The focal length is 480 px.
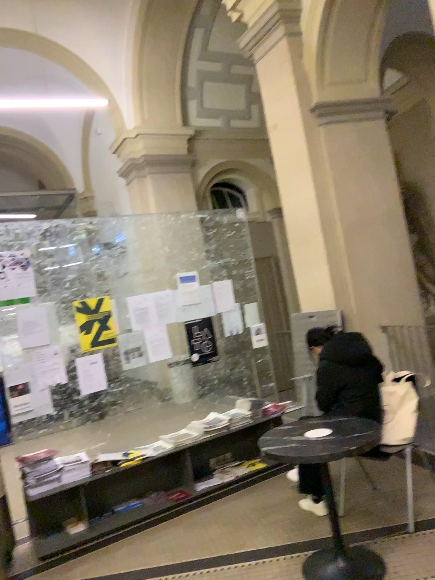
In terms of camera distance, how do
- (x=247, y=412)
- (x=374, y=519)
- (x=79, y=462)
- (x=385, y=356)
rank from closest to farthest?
1. (x=374, y=519)
2. (x=79, y=462)
3. (x=247, y=412)
4. (x=385, y=356)

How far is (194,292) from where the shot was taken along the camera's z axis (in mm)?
4430

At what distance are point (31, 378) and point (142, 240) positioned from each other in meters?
1.46

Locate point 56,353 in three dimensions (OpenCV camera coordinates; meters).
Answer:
(-1.26, 0.55, 3.80)

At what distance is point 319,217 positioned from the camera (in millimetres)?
4680

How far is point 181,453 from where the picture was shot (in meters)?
4.05

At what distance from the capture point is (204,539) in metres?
3.06

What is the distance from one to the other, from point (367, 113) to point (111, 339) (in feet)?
10.8

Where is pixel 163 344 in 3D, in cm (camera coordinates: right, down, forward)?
(-47, 53, 423)

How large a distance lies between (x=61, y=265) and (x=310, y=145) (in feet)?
8.53

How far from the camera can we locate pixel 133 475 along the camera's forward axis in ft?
12.9

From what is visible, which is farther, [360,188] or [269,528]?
[360,188]

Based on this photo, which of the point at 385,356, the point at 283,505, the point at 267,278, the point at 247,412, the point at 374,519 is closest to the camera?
the point at 374,519

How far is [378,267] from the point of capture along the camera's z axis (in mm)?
4727

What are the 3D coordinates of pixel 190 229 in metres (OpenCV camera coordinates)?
(-0.24, -0.51, 4.50)

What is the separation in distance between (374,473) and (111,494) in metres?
2.05

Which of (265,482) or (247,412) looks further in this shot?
(247,412)

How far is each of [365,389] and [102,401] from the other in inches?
83.1

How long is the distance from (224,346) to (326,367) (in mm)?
1626

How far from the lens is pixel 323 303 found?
4.80 metres

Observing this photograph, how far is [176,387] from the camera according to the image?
425 centimetres

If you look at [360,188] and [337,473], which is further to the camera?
[360,188]

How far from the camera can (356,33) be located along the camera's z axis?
468 centimetres
